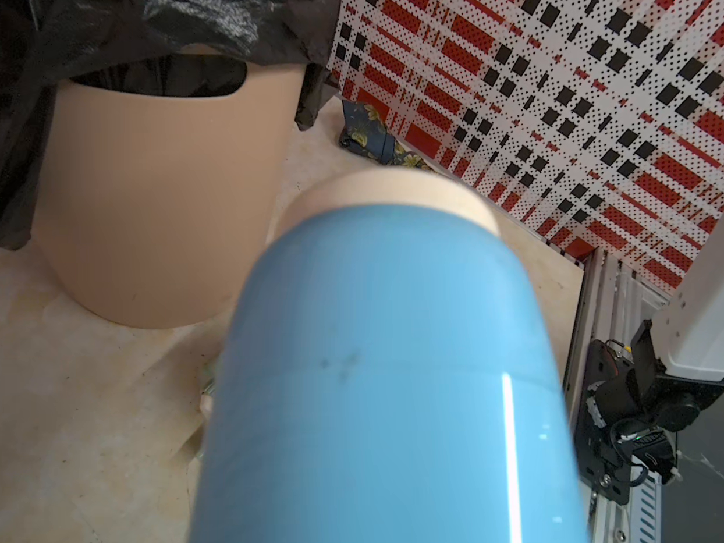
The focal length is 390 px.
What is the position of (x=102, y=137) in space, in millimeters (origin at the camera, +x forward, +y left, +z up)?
(200, 126, 61)

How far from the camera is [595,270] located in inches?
25.70

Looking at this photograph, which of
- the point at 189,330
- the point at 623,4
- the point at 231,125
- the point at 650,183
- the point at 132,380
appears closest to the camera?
the point at 231,125

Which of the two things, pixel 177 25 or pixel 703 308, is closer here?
pixel 177 25

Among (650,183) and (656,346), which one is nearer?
(656,346)

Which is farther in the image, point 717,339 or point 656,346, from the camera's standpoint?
point 656,346

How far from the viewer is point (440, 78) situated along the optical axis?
67.1 centimetres

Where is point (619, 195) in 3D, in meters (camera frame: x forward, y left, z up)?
(0.631, -0.424, 0.116)

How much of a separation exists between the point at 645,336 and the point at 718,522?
11.28 inches

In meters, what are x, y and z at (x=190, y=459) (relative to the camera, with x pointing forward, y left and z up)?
(0.329, 0.143, -0.148)

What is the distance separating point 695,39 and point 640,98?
0.079m

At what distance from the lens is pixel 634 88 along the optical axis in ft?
1.785

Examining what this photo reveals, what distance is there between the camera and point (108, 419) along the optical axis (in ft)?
1.079

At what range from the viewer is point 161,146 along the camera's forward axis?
0.214 m

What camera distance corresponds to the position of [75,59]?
0.152 meters

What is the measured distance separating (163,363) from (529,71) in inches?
24.19

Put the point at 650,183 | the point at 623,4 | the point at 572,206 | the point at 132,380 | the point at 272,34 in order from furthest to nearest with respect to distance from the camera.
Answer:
the point at 572,206, the point at 650,183, the point at 623,4, the point at 132,380, the point at 272,34

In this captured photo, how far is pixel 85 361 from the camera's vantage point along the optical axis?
348 millimetres

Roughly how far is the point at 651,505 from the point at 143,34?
0.607 m

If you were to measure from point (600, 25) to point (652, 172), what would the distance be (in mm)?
219

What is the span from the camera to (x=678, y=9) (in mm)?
480

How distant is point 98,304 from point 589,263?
27.99 inches

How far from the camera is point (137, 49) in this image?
0.503 feet
